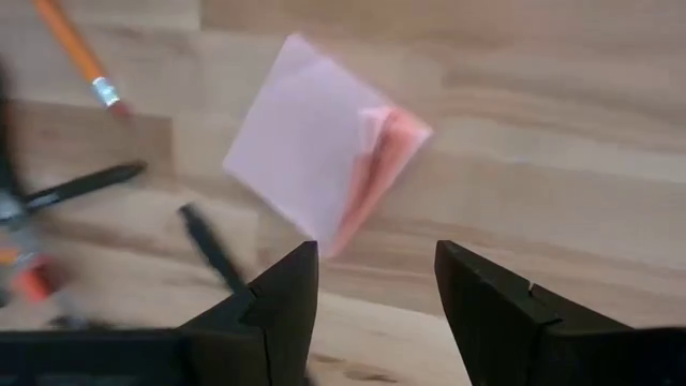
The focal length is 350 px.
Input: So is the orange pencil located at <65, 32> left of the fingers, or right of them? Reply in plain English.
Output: To grasp the orange pencil located at <65, 32>, the jaws have to slide left.
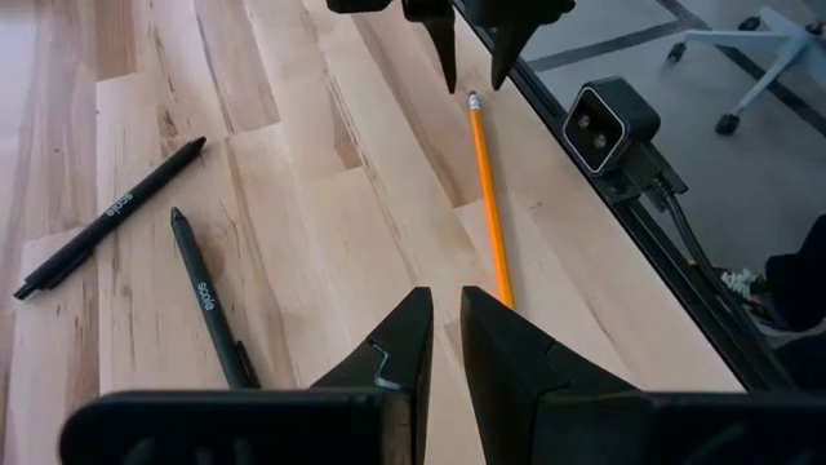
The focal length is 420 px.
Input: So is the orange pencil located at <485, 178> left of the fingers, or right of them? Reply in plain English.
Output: To grasp the orange pencil located at <485, 178>, the jaws have to slide right.
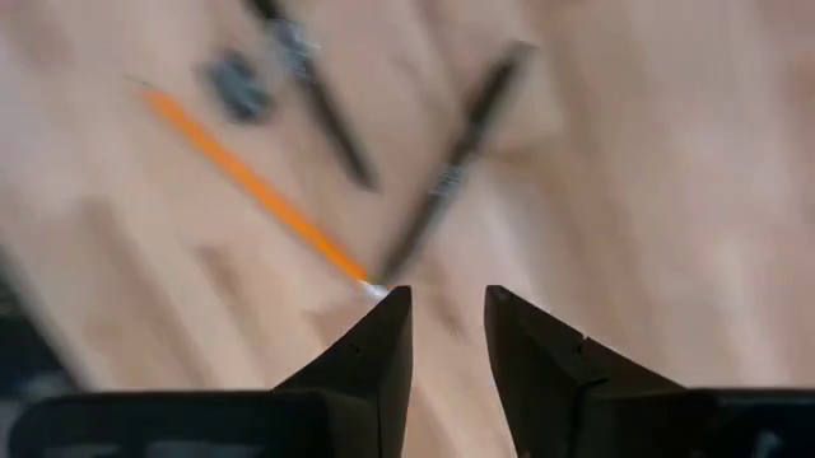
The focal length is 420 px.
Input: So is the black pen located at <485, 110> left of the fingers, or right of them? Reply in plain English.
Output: To grasp the black pen located at <485, 110>, the jaws have to slide right.
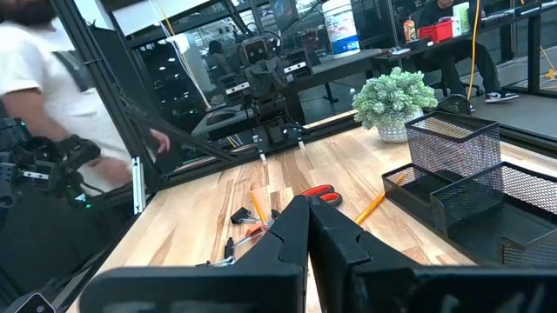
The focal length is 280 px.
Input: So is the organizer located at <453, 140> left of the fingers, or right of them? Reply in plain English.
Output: To grasp the organizer located at <453, 140>, the jaws have to slide right.
